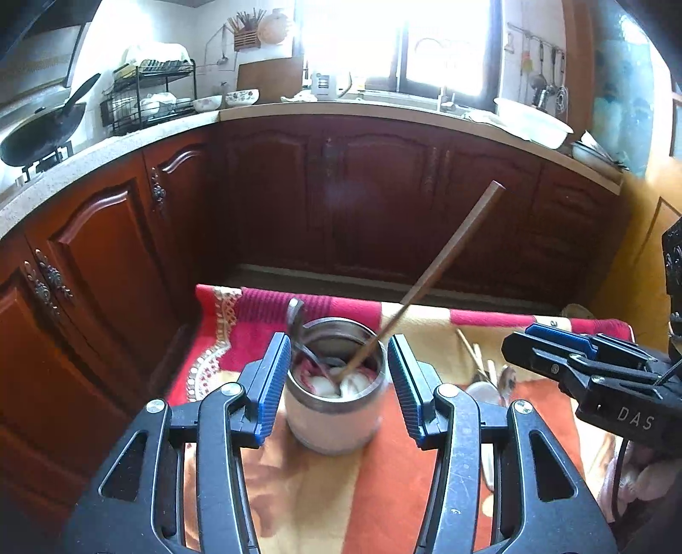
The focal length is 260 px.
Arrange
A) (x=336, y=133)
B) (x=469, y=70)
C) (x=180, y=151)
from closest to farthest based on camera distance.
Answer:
(x=180, y=151) → (x=336, y=133) → (x=469, y=70)

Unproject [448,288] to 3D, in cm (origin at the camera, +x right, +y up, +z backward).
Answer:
(50.1, -4.4, -112.0)

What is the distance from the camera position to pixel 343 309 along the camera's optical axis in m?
0.342

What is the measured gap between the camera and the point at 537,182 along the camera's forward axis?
727 millimetres

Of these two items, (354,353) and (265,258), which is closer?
(354,353)

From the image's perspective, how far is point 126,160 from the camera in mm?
453

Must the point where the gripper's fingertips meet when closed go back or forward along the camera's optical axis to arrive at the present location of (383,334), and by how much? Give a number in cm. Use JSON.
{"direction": "forward", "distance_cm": 7.2}

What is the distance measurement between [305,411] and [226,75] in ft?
5.507

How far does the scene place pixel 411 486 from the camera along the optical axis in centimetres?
20.8

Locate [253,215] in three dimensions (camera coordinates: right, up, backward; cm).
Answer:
(-35.2, 26.6, -103.8)

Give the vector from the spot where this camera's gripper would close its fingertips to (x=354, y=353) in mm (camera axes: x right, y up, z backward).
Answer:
(15, -32, -98)

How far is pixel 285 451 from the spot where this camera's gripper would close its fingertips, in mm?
198

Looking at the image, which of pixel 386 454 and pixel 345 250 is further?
pixel 345 250

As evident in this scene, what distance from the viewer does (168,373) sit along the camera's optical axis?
74.1cm

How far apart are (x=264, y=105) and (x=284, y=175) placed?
0.282 meters

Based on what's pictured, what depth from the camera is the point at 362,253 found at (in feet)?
3.571

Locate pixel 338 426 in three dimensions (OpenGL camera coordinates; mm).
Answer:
(1, -121, -192)

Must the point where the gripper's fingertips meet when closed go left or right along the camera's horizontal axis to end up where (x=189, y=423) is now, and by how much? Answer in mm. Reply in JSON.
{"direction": "left", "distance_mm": 45}

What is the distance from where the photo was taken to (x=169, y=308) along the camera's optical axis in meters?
0.748

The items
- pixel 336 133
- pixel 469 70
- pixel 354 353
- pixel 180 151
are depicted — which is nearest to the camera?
pixel 354 353

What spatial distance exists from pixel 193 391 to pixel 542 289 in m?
1.400

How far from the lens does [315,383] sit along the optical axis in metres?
0.222

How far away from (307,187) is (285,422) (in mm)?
841

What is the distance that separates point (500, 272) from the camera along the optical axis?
1.007 metres

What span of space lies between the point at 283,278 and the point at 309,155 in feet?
1.913

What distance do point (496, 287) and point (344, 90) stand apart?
46.34 inches
